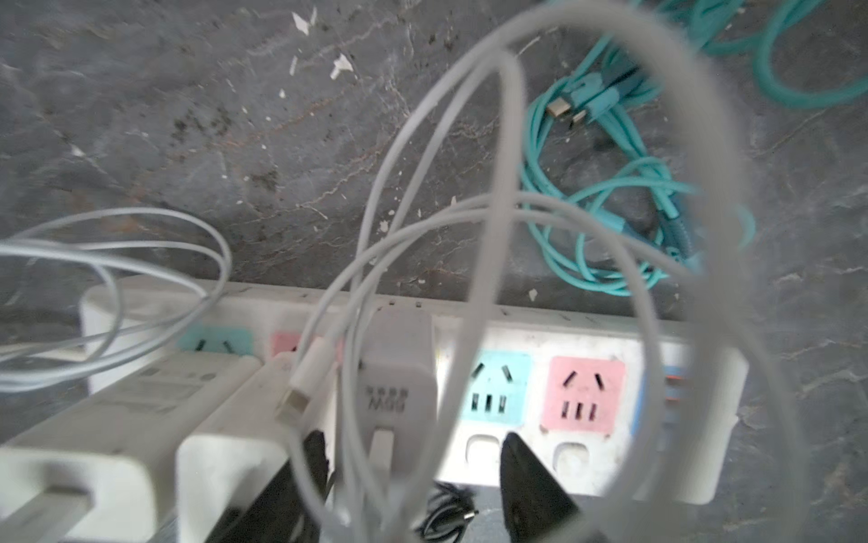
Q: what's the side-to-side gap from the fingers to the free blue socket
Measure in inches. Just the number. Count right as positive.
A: 1.4
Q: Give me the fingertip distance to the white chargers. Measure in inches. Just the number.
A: 3.5
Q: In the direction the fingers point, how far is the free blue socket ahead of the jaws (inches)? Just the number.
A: 1.5
